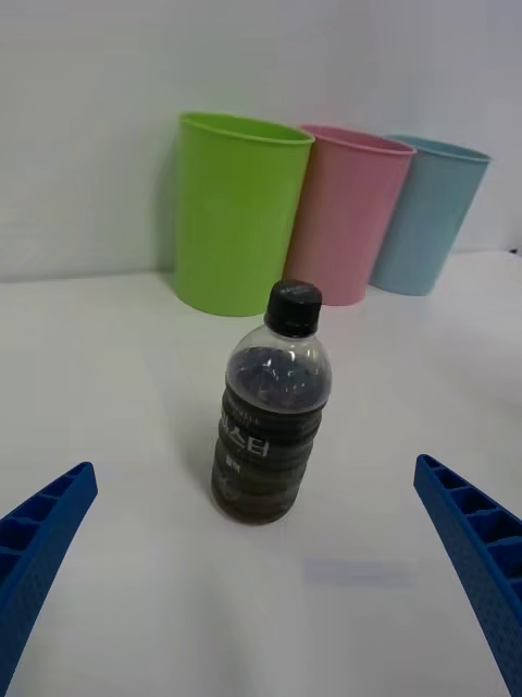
1. Find the distance between the spot at <414, 540> and the camera. Measure in centimetres.
32.7 centimeters
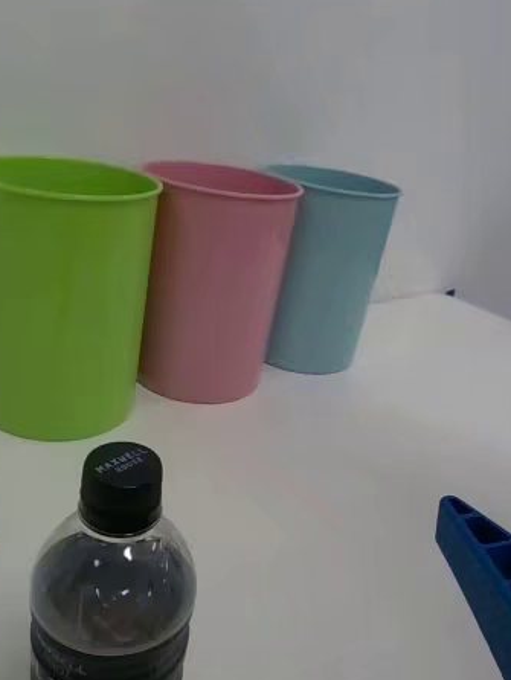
2. Find the distance between the spot at <415, 255> and the camera. Measure in centimetres.
102.7 centimeters
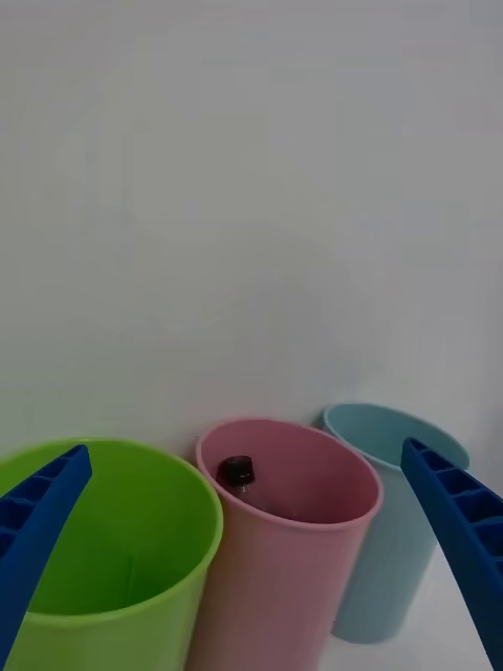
3. Find the distance between the spot at <236, 385> and the camera. Measure in centimetres.
41.2 centimeters
